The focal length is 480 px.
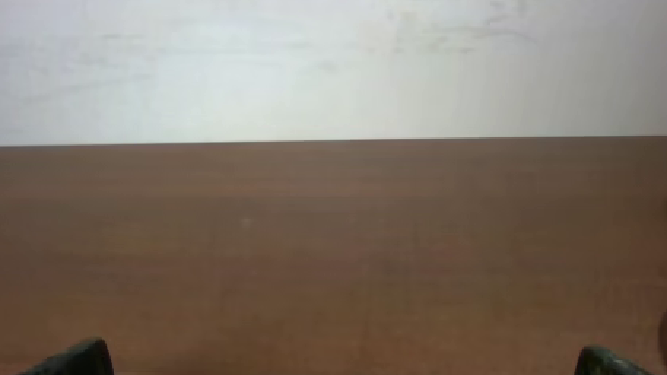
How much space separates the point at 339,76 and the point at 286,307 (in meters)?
0.331

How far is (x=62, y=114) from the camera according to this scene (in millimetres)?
664

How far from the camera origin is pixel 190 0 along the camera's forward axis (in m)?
0.572

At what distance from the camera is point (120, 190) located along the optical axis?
0.551m

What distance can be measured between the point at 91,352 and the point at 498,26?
55.8cm

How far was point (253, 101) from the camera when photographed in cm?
62.4

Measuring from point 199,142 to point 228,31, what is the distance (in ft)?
0.524

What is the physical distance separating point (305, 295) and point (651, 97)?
1.607 feet

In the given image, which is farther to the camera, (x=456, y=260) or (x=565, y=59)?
(x=565, y=59)

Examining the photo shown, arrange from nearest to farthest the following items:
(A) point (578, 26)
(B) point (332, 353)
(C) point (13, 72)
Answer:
(B) point (332, 353), (A) point (578, 26), (C) point (13, 72)

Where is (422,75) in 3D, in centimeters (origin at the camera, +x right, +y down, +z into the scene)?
(10.9, -13.7, 58.1)

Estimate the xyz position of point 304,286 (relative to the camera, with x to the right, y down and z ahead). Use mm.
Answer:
(-23, 79, 378)

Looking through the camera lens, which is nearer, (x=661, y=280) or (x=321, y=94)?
(x=661, y=280)

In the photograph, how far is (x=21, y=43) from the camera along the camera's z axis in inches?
24.46

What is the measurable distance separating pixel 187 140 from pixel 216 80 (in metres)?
0.100

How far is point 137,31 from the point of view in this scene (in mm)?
597

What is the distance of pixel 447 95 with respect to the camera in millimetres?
589

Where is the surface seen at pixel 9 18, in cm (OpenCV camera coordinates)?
(-40.7, -21.3, 60.8)

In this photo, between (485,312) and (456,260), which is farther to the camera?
(456,260)

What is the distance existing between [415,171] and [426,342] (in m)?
0.258

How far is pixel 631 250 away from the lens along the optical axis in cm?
38.7

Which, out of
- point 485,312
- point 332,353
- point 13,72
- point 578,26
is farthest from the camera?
point 13,72

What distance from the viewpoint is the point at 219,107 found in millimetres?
632
